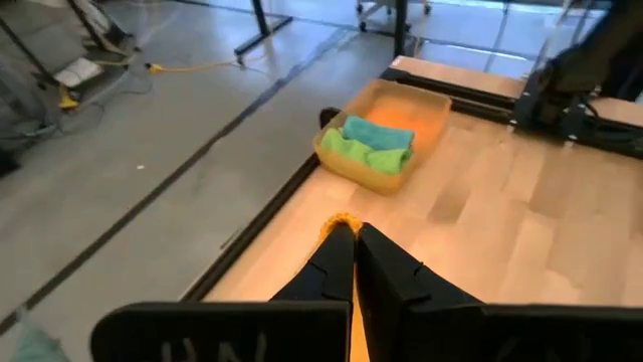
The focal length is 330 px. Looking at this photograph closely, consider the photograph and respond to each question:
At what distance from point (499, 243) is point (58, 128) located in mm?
2888

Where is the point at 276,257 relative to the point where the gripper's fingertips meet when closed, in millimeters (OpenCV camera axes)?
(-90, 104, 436)

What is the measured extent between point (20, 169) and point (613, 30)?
9.365 ft

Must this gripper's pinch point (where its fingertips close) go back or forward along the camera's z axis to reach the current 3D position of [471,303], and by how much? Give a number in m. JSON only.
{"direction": "back", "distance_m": 0.052}

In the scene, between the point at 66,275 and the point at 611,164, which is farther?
the point at 66,275

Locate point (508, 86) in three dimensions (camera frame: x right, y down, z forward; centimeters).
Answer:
(43.5, -22.9, 76.1)

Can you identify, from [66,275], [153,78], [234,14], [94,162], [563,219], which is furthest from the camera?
[234,14]

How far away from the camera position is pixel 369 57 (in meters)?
2.512

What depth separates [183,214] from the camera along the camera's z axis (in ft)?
5.520

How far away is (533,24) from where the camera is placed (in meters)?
2.514

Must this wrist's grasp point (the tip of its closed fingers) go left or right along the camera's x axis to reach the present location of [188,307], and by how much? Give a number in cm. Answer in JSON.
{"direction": "left", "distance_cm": 2.5}

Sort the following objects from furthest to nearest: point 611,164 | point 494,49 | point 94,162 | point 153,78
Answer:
point 153,78 > point 494,49 > point 94,162 > point 611,164

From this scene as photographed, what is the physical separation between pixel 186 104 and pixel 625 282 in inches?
97.96

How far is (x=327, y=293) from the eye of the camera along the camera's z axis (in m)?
0.061

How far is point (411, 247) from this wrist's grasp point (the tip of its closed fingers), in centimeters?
45.1

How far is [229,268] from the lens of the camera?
1.779 ft

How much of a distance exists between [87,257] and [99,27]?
2.308 meters

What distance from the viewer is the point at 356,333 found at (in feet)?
1.483

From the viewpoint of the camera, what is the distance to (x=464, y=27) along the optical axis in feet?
8.545

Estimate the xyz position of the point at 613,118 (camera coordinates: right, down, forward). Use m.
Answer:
(0.586, -0.134, 0.652)

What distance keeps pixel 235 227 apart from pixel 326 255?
1.588 meters

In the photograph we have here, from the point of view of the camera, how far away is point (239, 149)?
1977 millimetres

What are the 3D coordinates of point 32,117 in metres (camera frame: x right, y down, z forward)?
(-2.109, -0.485, 2.324)

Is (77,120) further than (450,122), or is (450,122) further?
(77,120)

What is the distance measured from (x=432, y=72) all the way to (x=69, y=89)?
2.796 m

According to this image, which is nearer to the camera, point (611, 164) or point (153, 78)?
point (611, 164)

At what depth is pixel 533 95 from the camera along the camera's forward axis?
2.263 feet
